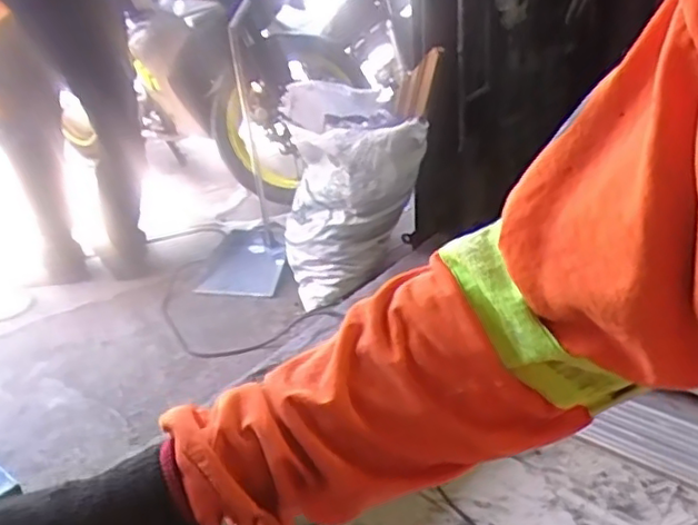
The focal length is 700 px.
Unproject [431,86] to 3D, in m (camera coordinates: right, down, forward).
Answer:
(0.207, -0.441, 1.748)

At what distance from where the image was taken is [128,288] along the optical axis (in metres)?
2.089

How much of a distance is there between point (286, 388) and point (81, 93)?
6.572 feet

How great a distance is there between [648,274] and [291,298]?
1707 millimetres

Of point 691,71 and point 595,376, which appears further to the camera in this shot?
point 595,376

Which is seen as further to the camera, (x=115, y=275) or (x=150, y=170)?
(x=150, y=170)

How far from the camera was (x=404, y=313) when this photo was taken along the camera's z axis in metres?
0.374

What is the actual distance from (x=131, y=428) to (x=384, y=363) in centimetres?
126.7

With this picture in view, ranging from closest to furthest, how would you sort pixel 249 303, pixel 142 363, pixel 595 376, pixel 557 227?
1. pixel 557 227
2. pixel 595 376
3. pixel 142 363
4. pixel 249 303

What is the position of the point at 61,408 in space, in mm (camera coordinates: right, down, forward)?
(-640, 326, 1556)

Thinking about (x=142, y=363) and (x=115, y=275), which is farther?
(x=115, y=275)

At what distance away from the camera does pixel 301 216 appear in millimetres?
1860

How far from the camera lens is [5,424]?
4.998 feet

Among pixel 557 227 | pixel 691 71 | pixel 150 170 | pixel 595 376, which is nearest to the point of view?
pixel 691 71

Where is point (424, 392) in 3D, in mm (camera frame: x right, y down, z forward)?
(38, 66, 353)

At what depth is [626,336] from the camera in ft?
0.979

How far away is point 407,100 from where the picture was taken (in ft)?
5.831

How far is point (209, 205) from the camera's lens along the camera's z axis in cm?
286.5

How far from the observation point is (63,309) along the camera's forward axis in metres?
2.009

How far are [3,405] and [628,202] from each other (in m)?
1.620

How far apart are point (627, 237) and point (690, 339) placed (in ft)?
0.181

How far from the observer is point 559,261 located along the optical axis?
314 mm

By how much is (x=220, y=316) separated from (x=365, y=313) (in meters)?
1.587
